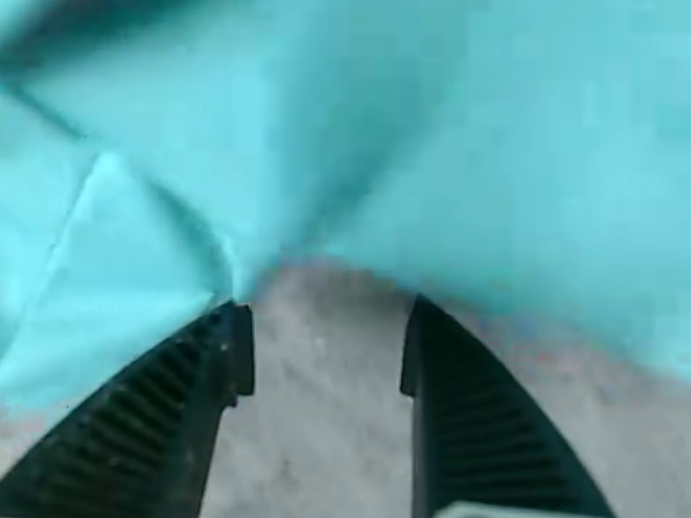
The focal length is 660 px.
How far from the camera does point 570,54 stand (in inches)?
4.04

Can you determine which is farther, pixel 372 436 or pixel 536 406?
pixel 372 436

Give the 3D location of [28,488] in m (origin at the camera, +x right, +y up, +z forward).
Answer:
(-0.040, -0.029, 0.083)

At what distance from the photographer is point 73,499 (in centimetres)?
8.3

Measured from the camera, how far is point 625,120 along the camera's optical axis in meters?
0.108

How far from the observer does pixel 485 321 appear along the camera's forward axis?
13.3cm

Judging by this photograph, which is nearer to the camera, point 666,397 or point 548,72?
point 548,72

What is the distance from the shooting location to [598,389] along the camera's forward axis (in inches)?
5.60

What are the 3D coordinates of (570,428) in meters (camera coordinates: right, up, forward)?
(0.048, -0.036, 0.149)

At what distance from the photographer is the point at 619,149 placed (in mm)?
110

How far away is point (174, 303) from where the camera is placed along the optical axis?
0.125 meters

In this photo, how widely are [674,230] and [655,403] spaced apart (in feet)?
0.142

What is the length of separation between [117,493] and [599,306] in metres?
0.091

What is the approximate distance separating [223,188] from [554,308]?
66mm

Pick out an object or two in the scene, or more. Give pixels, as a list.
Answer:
- teal shirt [494,113]

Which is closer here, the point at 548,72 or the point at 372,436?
the point at 548,72

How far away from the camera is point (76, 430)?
0.305 ft

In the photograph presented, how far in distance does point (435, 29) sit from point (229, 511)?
0.134m
